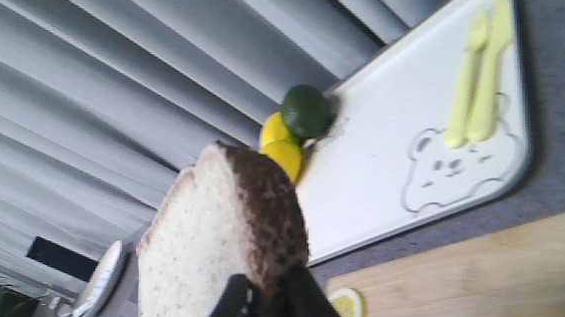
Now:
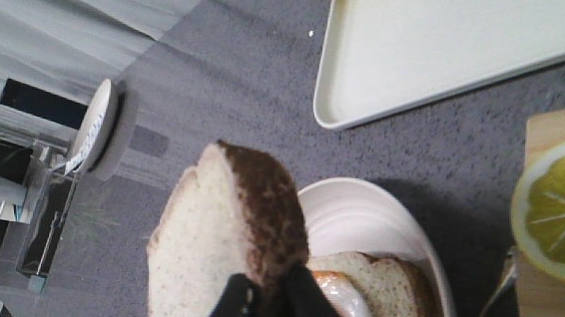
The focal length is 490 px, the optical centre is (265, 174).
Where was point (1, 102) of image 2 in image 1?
[28, 255]
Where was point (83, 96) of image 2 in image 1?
[96, 253]
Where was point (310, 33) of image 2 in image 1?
hidden
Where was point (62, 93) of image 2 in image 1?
[79, 250]
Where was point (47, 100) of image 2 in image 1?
[66, 256]
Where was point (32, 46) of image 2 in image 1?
[62, 212]
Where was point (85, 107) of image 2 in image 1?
[96, 263]
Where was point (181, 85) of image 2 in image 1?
hidden
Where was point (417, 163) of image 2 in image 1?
hidden
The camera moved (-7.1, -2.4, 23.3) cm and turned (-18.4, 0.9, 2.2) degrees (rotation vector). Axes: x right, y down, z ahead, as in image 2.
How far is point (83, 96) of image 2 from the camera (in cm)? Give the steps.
Same point in image 1: (96, 253)
Lens distortion: small
With the camera's turn undone = (96, 253) rotated by (18.4, -0.9, -2.2) degrees = (88, 101)
Shift in x = 88 - 83 = 5 px, too small to triangulate
Depth ~ 130.3 cm
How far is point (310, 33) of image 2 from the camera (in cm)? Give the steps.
Same point in image 1: hidden, so can't triangulate
Depth ~ 45.7 cm
